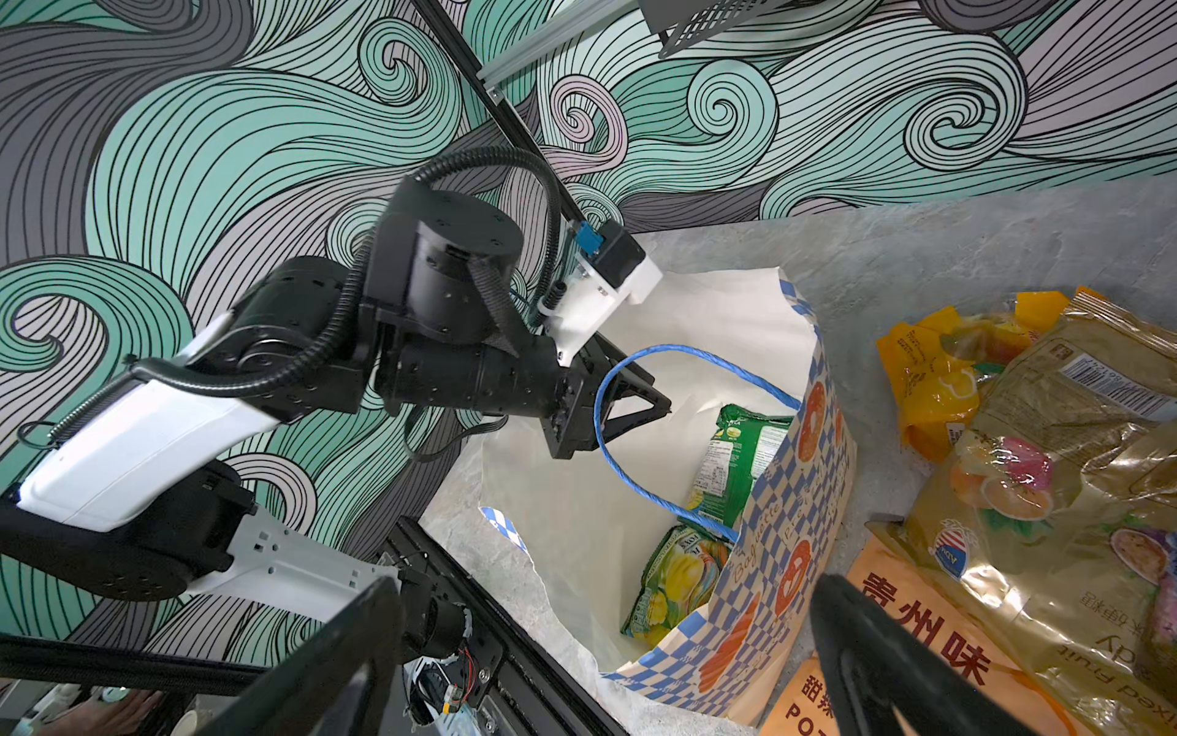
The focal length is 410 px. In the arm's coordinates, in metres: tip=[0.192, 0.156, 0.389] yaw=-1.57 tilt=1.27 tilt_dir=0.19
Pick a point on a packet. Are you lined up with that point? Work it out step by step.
Packet: pixel (1039, 527)
Where the gripper would land, going straight down: (840, 723)
Error right in the picture ≈ 0.174 m
Error up in the picture ≈ 0.089 m
Picture right, in the arm's axes = (cos(yaw), sin(yaw)) = (cos(-1.57), sin(-1.57)) = (0.001, -1.000)
Picture up, in the arm's axes = (-sin(yaw), cos(yaw)) = (1.000, 0.001)
Move = error right × picture right + error up × picture up = 0.174 × (0.001, -1.000) + 0.089 × (1.000, 0.001) = (0.089, -0.174) m
Target = tip + move = (0.192, 0.156) + (0.089, -0.174) = (0.281, -0.018) m
Distance to move = √(0.089² + (-0.174)²) = 0.195 m
Lined up (within 0.02 m)? 0.195 ≥ 0.02, so no
